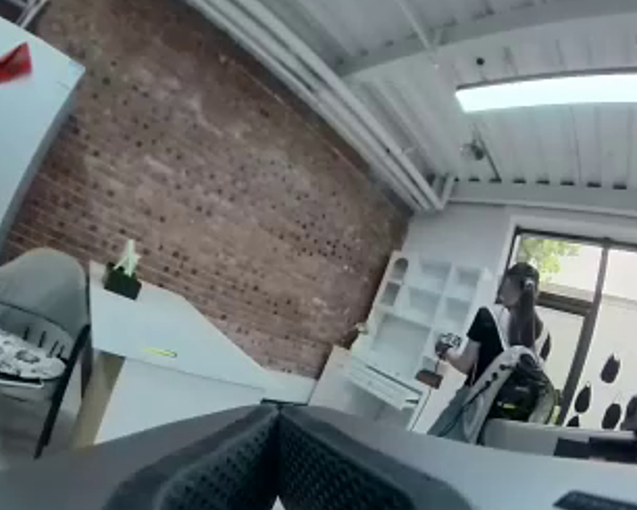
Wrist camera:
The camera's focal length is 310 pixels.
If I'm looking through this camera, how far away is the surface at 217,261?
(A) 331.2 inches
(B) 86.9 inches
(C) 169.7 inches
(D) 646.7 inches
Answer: B
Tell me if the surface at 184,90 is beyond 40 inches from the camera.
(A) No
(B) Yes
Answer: B
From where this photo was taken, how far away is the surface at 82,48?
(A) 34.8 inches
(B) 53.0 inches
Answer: B
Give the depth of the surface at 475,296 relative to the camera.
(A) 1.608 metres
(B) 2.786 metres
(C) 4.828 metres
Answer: B
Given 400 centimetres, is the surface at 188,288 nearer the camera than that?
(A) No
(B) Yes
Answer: B
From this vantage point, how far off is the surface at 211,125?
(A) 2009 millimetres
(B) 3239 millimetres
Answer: A
